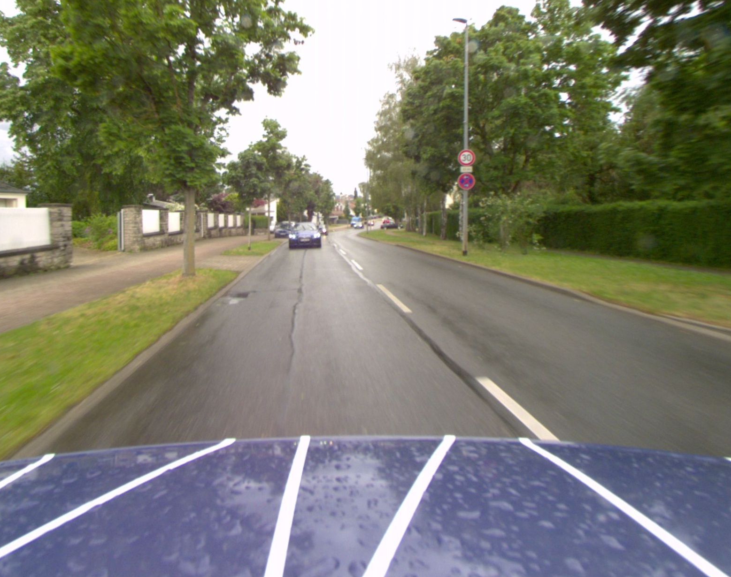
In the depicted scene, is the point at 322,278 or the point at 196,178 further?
the point at 322,278

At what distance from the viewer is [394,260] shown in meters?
17.4

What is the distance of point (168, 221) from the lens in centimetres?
2058

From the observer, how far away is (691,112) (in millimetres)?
7845

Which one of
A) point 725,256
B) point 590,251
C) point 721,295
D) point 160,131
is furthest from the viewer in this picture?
point 590,251

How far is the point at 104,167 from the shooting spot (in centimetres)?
2349

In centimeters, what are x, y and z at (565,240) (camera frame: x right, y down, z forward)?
(1034, -273, 2441)

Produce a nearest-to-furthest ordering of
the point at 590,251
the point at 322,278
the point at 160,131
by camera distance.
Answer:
the point at 160,131, the point at 322,278, the point at 590,251

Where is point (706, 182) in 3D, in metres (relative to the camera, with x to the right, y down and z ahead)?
(6.39, -2.11, 8.96)

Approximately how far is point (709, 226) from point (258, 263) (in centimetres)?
1549

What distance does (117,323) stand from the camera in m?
6.15

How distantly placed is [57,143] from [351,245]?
19.1 m

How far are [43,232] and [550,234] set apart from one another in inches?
962

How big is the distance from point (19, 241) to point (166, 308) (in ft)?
20.1

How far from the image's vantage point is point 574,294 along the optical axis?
364 inches

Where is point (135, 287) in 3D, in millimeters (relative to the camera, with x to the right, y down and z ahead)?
(-5355, 13, 9326)

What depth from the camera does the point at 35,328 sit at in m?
5.75

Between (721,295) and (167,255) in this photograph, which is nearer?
(721,295)

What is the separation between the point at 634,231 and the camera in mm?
19292

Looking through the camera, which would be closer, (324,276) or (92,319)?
(92,319)

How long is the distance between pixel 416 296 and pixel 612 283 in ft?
16.3

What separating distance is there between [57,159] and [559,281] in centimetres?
2620

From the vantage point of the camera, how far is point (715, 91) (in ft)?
26.6
